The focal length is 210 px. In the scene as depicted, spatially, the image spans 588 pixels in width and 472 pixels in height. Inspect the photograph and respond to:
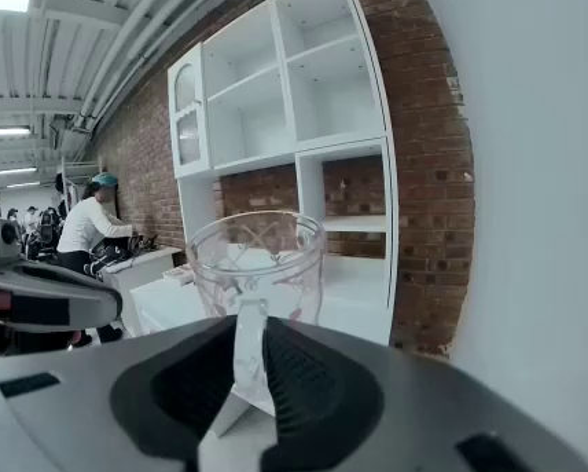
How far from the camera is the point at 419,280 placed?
2.862 feet

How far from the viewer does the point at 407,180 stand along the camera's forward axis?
80.5 centimetres

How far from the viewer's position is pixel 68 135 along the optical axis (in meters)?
2.180

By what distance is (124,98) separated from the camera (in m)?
1.757

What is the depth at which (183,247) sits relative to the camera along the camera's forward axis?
1.609 m

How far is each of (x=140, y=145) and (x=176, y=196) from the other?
35.82 inches

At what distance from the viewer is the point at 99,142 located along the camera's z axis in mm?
2437

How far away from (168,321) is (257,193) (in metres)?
0.793

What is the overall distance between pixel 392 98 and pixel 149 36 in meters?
1.867

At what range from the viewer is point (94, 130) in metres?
2.438

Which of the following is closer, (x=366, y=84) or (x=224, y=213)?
(x=366, y=84)

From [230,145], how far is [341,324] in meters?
0.904

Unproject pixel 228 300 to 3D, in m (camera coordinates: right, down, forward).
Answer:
(-0.036, 0.037, 0.111)

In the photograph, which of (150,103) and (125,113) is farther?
(125,113)

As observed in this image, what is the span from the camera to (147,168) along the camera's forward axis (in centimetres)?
168.7

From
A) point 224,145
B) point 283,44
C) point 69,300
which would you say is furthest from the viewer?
point 224,145

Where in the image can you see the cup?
(256,263)

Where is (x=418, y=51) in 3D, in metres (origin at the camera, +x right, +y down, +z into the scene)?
(0.552, -0.721, 0.626)
